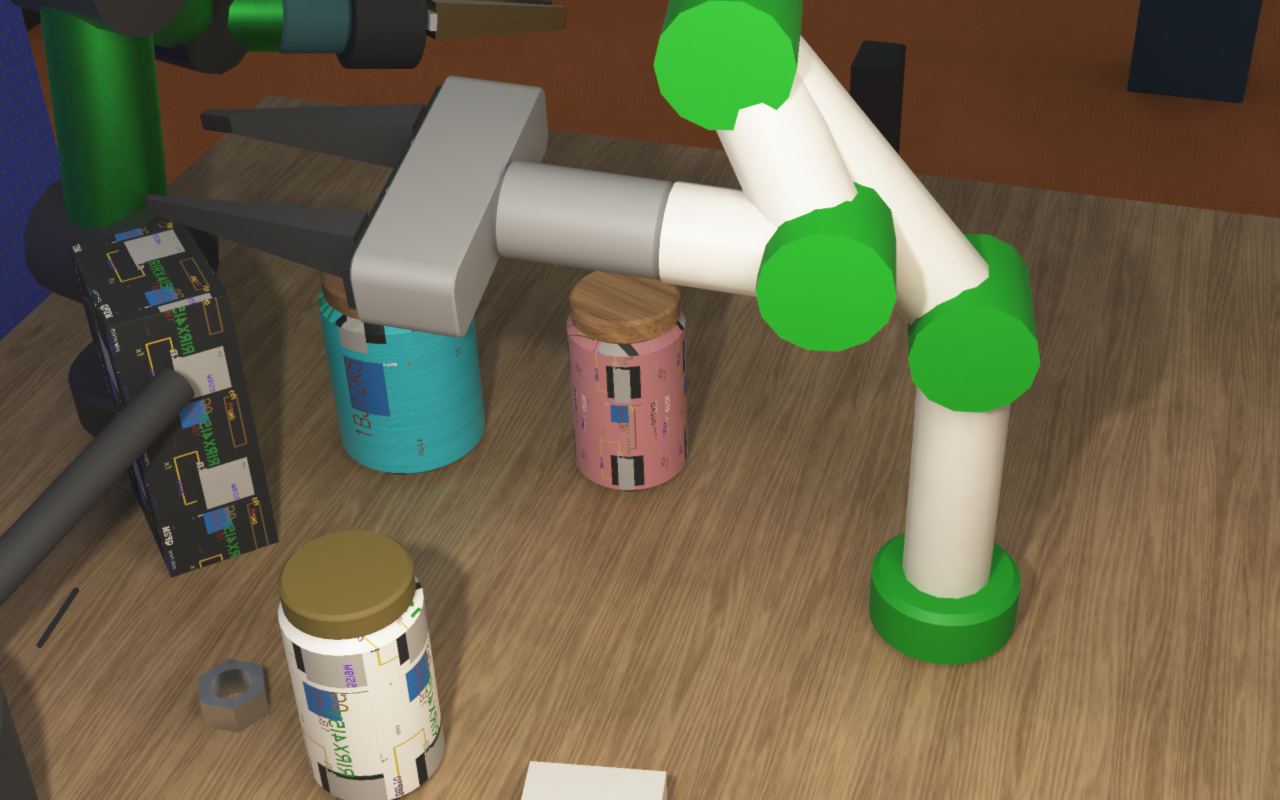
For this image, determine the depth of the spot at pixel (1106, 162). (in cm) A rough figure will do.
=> 299 centimeters.
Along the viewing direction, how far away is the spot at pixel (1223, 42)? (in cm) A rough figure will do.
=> 309 centimeters.
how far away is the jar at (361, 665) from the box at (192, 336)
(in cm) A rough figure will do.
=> 22 centimeters.
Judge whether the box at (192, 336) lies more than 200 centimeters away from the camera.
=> No.
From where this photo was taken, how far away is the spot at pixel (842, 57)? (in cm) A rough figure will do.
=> 336 centimeters.
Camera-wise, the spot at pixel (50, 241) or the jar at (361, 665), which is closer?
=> The jar at (361, 665).
